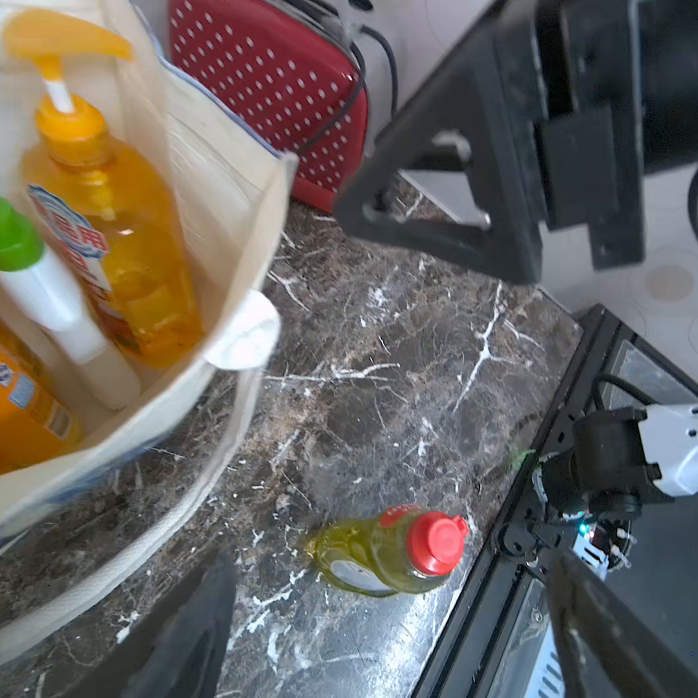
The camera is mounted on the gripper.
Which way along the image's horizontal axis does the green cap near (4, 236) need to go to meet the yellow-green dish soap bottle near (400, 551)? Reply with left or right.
right
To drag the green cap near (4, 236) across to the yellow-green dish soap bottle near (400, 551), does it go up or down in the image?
down
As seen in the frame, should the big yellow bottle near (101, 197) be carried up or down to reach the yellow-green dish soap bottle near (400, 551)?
down
